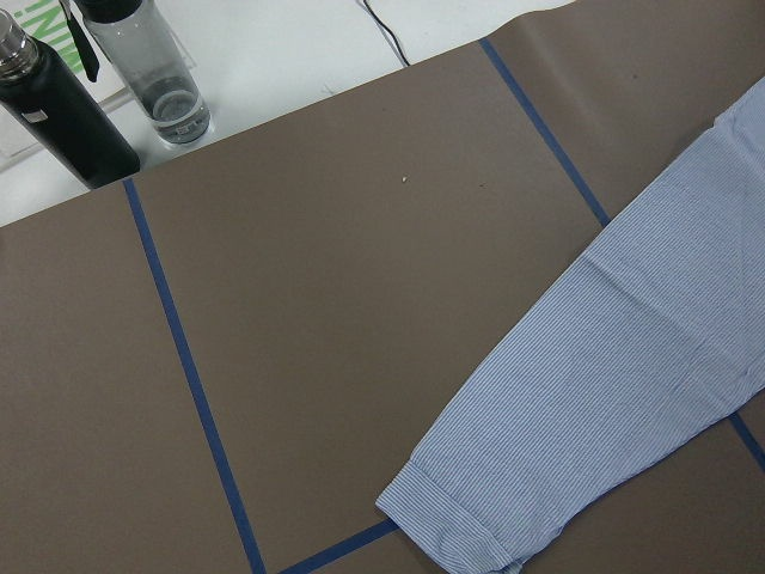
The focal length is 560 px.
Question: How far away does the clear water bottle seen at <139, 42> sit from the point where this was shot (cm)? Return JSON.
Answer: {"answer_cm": 54.5}

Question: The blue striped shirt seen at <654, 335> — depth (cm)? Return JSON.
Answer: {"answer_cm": 48.5}

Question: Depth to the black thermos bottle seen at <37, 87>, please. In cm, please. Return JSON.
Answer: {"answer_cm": 49.7}

